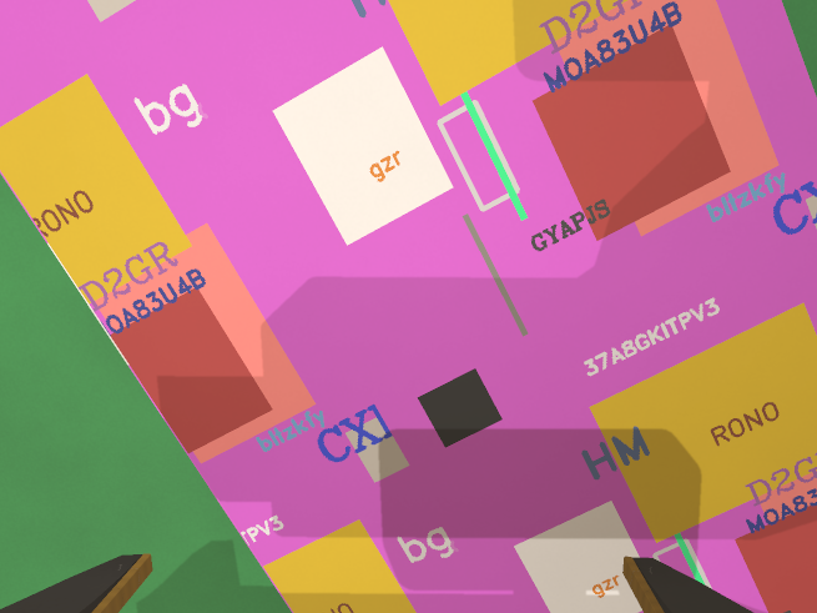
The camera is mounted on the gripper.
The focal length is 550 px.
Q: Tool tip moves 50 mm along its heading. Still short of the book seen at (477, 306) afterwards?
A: No
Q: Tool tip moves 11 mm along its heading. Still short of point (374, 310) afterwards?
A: Yes
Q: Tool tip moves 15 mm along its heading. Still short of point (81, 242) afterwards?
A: Yes
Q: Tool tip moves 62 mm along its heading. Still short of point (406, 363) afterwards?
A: No
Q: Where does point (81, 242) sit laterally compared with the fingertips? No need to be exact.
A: 7 cm left
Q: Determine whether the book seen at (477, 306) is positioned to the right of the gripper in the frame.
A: Yes
